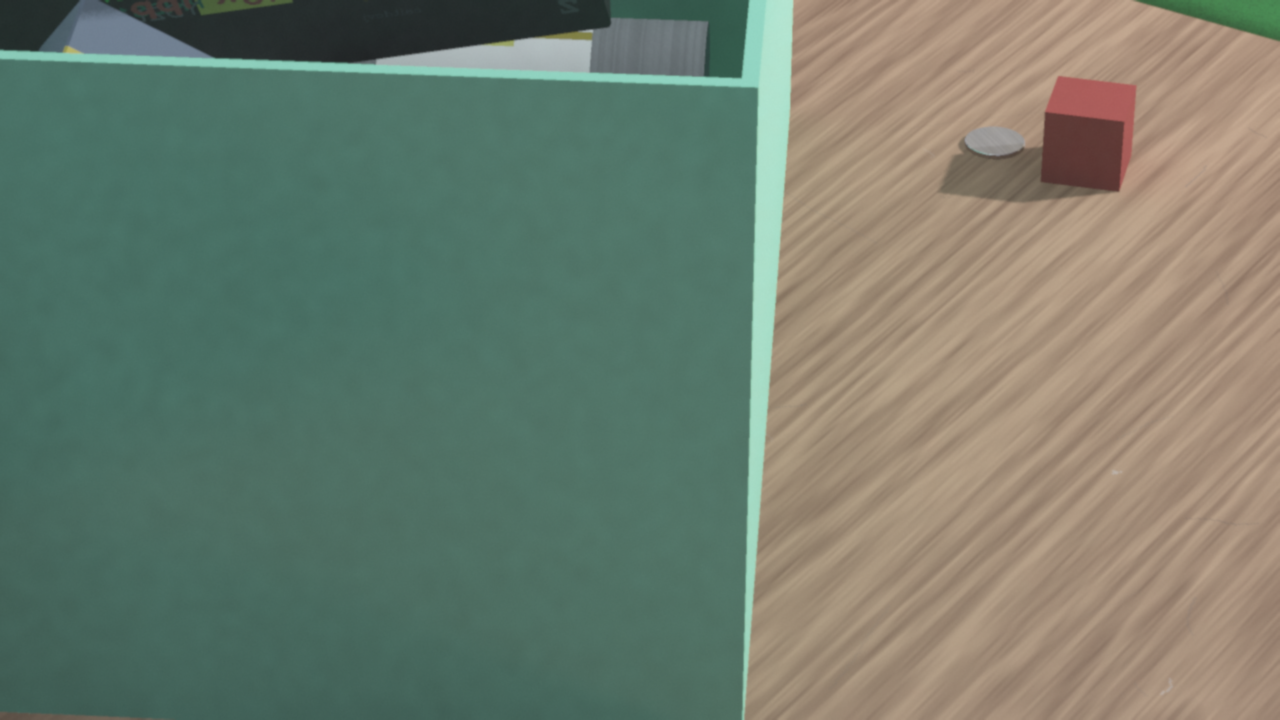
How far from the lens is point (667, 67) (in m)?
1.62

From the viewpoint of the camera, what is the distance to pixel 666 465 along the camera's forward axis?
52.24 inches

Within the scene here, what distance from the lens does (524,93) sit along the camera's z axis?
126.8 cm

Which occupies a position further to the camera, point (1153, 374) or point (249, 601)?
point (1153, 374)

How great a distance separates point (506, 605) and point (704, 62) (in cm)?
32.8

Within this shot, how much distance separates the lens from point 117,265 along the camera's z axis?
4.279ft

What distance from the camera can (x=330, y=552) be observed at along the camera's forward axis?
135.0 centimetres

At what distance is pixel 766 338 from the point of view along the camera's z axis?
1484 mm

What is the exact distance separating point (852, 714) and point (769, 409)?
0.17 meters

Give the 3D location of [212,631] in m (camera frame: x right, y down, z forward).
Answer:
(-0.126, 0.080, 1.367)

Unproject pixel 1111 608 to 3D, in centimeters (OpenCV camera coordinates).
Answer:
(14.6, 7.7, 144.0)

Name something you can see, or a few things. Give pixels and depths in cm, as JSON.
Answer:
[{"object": "coin", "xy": [994, 142], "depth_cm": 169.5}]

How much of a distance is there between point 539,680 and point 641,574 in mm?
49

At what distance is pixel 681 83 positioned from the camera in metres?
1.26

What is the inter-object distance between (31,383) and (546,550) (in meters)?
0.16

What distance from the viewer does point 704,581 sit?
53.02 inches

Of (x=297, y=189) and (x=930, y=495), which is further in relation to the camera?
(x=930, y=495)

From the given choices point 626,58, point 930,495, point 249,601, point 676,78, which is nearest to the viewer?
point 676,78
